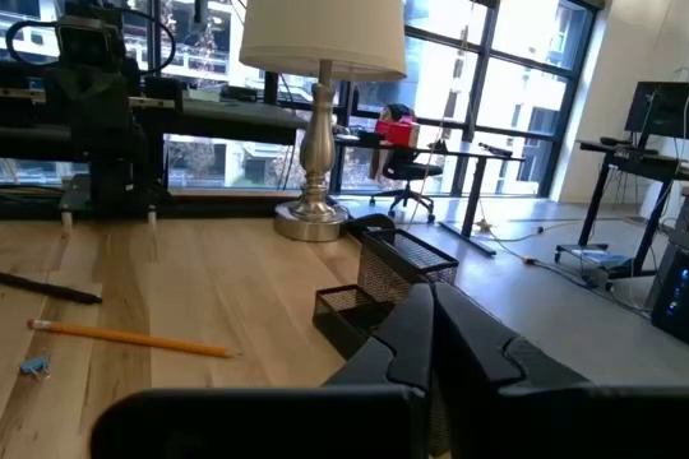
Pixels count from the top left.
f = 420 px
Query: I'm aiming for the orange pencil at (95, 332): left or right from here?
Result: It's left for the orange pencil at (95, 332).
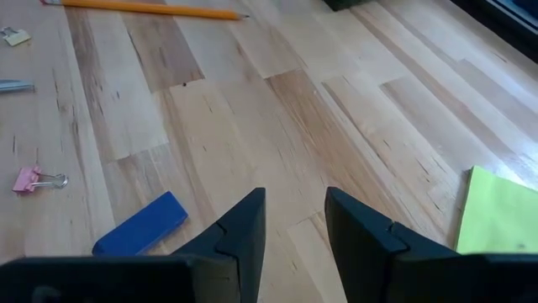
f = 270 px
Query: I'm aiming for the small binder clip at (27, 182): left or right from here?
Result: It's left for the small binder clip at (27, 182).
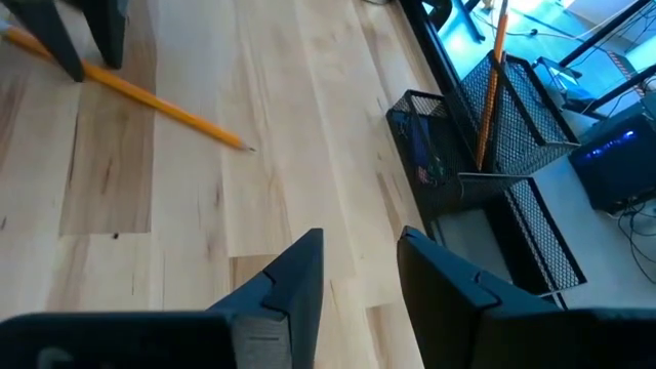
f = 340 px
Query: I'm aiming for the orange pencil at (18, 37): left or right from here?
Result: It's left for the orange pencil at (18, 37).
